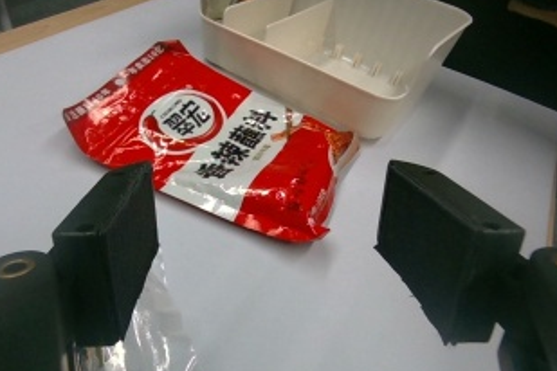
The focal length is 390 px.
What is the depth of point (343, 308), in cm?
24.3
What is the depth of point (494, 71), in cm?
49.1
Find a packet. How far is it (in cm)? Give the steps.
Position in the image: (246, 157)
Edge pixels: (103, 85), (332, 192)
Size in pixels = sqrt((332 - 103)^2 + (192 - 85)^2) = 253 px
Actual size: about 20.8 cm
Depth = focal length * actual size / size in pixels = 390 * 20.8 / 253 = 32.1 cm
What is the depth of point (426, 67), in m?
0.319
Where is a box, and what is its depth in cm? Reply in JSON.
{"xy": [341, 51], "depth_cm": 44.9}
